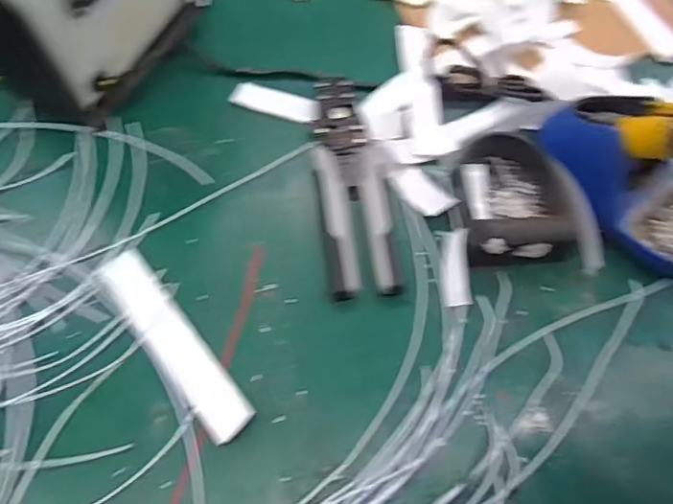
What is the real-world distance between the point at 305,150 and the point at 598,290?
241mm

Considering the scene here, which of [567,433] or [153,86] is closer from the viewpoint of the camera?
[567,433]

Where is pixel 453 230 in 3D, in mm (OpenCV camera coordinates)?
(87, -16, 408)

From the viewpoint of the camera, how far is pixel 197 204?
0.409 meters

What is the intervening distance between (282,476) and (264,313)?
4.14 inches

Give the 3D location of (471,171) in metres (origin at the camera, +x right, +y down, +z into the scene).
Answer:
(0.105, -0.063, 0.428)

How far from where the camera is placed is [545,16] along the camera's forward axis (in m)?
0.508

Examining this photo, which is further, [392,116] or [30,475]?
[392,116]

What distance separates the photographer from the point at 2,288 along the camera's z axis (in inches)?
14.65

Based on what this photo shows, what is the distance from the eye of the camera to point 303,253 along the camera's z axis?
40.1 cm

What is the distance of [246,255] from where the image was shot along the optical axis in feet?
1.291

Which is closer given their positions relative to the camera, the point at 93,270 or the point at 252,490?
the point at 252,490

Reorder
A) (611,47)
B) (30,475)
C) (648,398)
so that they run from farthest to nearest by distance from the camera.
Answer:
(611,47)
(648,398)
(30,475)

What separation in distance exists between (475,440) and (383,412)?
59 millimetres

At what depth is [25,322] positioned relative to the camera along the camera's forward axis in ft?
1.191

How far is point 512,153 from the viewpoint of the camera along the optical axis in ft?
1.424

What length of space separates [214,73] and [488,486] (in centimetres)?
38.4

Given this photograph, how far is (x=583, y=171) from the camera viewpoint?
408 millimetres

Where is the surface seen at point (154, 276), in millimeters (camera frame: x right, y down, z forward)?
(-124, 17, 376)

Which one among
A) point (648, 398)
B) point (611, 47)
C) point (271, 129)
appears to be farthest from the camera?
point (611, 47)

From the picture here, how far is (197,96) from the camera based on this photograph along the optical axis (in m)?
0.465

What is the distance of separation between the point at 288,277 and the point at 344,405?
0.098 meters

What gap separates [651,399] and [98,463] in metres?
0.353
